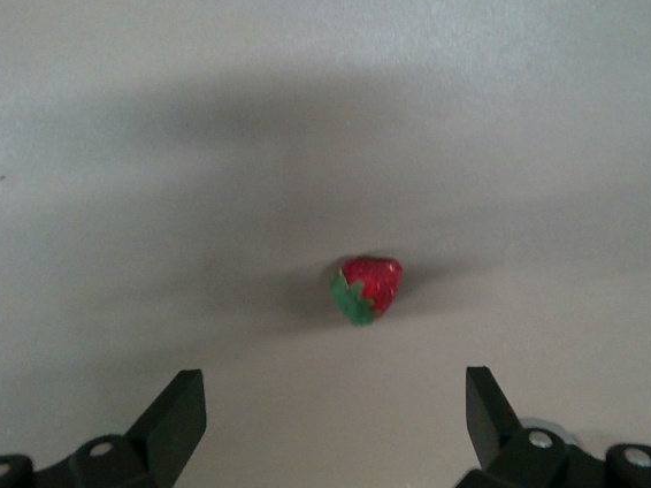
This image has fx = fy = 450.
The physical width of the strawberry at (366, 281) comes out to 1.4 inches.
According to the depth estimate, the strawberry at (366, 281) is 8.5 inches from the camera.
